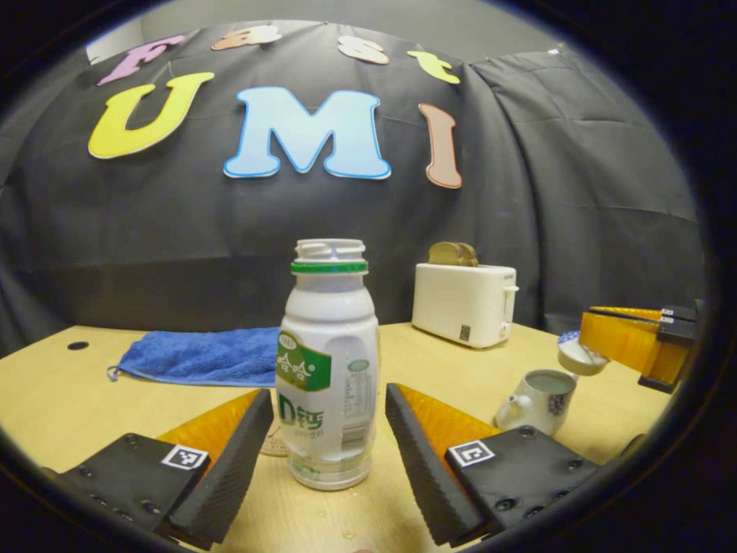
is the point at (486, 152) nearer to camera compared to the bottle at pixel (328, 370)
No
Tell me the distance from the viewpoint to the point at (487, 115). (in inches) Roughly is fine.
Around 28 in
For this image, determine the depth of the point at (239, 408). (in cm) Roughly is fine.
Around 10 cm
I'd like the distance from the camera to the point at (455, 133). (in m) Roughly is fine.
Around 0.68 m
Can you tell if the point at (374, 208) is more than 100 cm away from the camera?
No
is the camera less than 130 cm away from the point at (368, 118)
Yes
